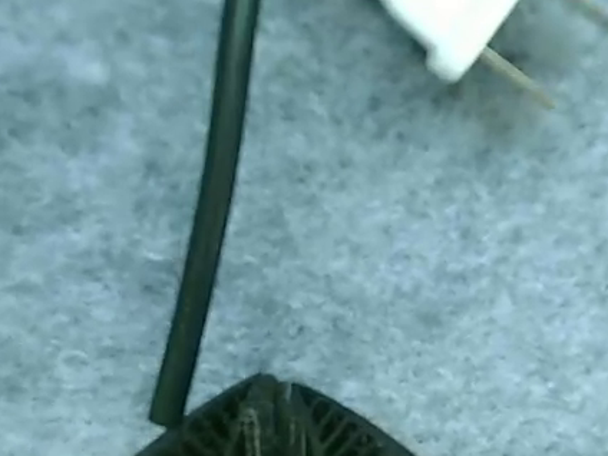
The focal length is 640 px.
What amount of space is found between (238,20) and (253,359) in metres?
0.06

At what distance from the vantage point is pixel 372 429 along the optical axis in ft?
0.33

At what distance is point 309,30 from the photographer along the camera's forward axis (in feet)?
0.32

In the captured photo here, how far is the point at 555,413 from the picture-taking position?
0.12 m

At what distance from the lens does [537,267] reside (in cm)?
10.8

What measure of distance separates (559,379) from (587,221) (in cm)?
3.0

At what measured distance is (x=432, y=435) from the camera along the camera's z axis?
120 mm

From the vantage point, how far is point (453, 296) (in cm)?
11.0

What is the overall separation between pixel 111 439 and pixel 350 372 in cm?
4.7

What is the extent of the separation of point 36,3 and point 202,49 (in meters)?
0.02

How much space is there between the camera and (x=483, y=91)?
99 millimetres

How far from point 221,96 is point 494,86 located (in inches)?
1.63

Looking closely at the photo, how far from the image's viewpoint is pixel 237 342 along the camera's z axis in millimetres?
114

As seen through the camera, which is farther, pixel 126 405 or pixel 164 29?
pixel 126 405

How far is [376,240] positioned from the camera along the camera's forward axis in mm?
107

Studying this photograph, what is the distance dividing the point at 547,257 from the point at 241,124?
5.5 centimetres

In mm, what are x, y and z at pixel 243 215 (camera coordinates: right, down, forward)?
(-10, -2, 107)

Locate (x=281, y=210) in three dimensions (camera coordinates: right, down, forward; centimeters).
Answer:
(-0.4, -0.3, 10.6)

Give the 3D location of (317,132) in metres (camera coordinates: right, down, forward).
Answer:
(0.002, -0.015, 0.102)
